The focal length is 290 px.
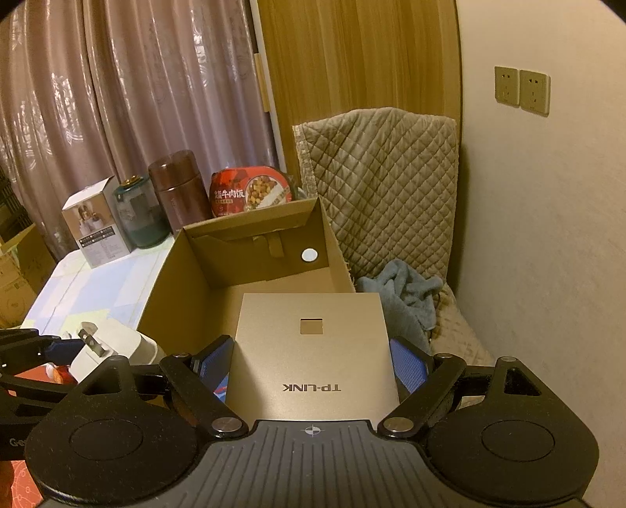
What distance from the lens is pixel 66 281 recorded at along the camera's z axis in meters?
0.59

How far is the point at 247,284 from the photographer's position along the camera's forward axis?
481 millimetres

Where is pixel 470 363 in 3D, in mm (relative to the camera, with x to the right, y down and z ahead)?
(396, 231, 634)

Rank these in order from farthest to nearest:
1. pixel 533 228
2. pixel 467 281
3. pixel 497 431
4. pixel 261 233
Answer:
pixel 467 281 > pixel 533 228 > pixel 261 233 > pixel 497 431

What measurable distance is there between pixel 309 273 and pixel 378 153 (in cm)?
36.2

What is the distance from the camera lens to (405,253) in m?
0.78

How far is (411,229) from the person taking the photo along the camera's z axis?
29.43 inches

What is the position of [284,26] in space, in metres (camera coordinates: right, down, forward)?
(-0.061, -0.539, 0.476)

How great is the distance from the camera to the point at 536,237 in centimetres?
51.2

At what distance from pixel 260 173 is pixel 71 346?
1.622ft

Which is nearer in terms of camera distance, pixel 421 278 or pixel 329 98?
pixel 329 98

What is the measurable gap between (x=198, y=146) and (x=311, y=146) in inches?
39.58

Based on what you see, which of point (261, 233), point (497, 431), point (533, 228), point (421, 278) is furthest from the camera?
point (421, 278)

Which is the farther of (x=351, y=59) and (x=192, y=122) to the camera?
(x=192, y=122)

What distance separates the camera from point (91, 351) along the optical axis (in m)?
0.15

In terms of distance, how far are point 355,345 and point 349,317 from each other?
18 millimetres

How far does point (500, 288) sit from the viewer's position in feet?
2.27

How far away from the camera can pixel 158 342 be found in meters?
0.28

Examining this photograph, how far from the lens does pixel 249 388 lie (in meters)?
0.12

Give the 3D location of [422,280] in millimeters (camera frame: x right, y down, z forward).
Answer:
(291, 24, 736)

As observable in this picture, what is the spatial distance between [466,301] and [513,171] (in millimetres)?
485

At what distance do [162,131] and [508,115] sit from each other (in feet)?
4.97

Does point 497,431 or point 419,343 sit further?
point 419,343
